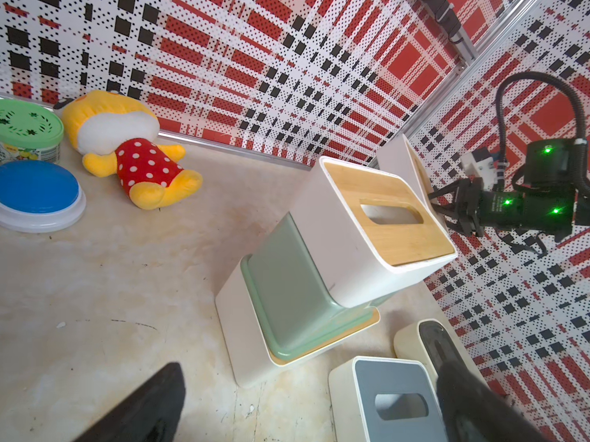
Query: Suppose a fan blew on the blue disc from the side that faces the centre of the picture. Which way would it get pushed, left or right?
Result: left
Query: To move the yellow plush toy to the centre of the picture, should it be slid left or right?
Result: right
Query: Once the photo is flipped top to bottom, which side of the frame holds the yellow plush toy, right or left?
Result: left
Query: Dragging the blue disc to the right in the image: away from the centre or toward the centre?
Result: toward the centre
